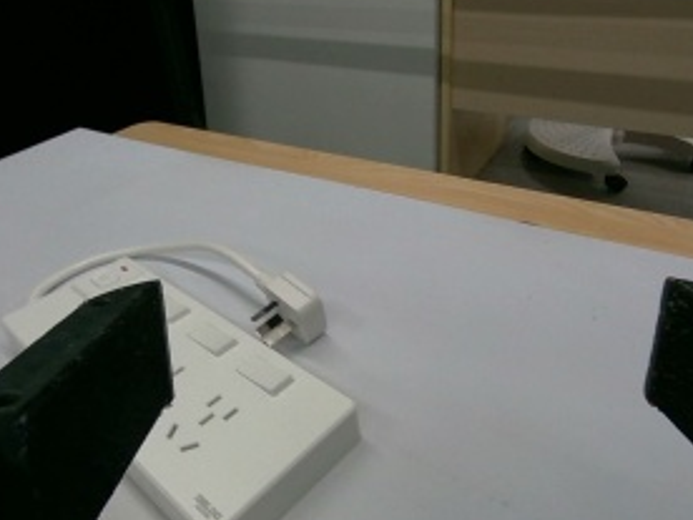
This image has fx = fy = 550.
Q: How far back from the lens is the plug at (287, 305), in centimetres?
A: It's roughly 30.8 cm from the lens.
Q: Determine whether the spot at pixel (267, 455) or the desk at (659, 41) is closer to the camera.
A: Closer: the spot at pixel (267, 455)
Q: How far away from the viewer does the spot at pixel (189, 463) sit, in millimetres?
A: Roughly 232 mm from the viewpoint.
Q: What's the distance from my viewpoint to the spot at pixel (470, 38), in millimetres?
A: Its depth is about 1435 mm.
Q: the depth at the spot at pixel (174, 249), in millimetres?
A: Its depth is about 406 mm.
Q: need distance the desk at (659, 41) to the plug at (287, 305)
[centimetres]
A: My estimate is 131.8 cm.
